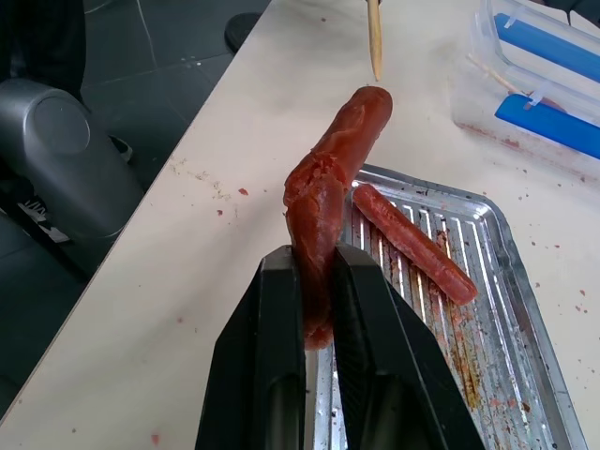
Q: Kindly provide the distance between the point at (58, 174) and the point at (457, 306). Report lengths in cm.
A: 35.3 cm
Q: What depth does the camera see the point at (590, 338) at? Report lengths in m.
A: 0.237 m
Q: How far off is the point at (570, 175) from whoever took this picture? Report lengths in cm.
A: 34.7 cm
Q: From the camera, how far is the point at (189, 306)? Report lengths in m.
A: 0.176 m
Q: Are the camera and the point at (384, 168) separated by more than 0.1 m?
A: Yes
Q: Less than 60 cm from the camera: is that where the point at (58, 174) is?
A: Yes
